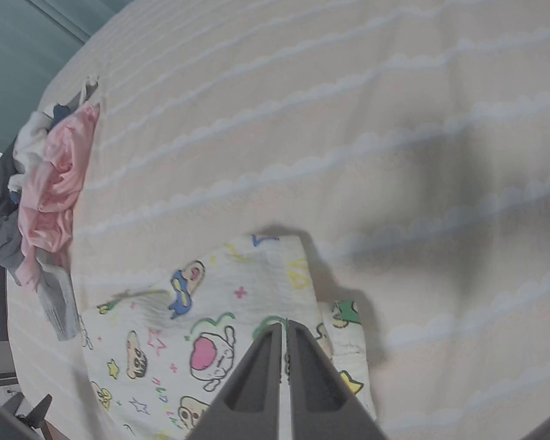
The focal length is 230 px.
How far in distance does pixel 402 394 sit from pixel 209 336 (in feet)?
0.505

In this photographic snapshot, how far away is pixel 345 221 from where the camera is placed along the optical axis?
0.573 ft

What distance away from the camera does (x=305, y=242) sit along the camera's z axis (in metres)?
0.183

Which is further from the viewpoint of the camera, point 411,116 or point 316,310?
point 411,116

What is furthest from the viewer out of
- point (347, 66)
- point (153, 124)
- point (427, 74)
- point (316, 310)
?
point (153, 124)

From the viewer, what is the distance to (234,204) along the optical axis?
0.212 meters

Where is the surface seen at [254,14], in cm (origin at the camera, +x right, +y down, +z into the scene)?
(-3.3, -31.3, 26.6)

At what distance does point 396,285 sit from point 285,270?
8.7cm

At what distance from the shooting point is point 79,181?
1.064 feet

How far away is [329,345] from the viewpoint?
0.420 ft

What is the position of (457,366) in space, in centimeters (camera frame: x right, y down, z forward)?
(13.8, 11.3, 12.5)

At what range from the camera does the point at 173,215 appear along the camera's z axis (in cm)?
23.7

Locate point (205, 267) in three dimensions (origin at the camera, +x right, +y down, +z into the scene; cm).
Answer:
(-5.2, 3.6, 16.5)

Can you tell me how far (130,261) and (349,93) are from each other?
31.0 cm

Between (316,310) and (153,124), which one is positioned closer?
(316,310)

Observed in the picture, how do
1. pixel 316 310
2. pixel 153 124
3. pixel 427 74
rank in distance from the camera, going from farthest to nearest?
pixel 153 124 → pixel 427 74 → pixel 316 310

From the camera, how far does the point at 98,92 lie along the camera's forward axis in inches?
15.93

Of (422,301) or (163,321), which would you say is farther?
(163,321)

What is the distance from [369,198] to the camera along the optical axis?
17.1cm

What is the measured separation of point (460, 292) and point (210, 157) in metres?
0.260

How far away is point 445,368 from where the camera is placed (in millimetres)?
128

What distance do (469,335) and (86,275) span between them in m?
0.464

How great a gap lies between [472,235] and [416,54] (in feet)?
0.588
